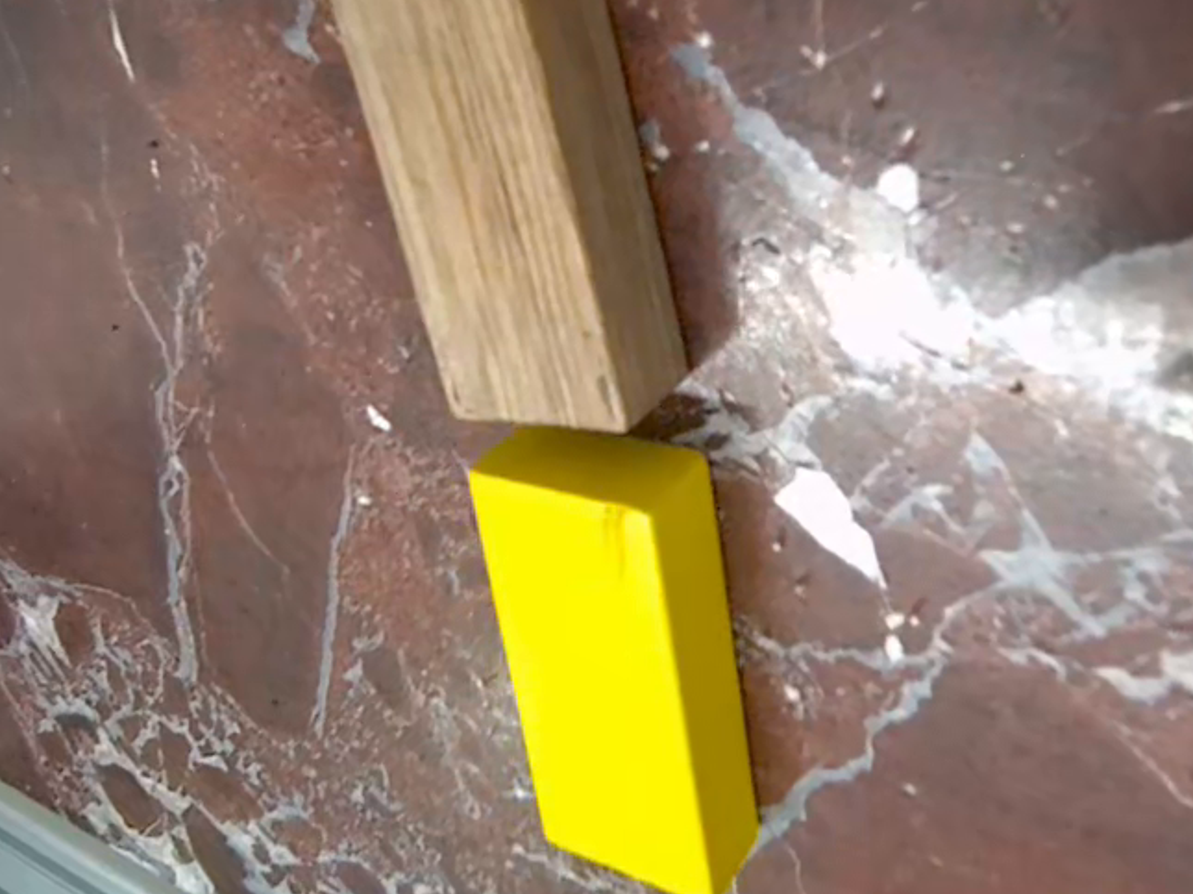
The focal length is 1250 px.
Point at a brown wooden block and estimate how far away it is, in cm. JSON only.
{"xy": [470, 0], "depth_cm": 13.7}
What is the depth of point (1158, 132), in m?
0.12
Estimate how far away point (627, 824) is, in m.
0.18
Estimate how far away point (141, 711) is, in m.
0.28
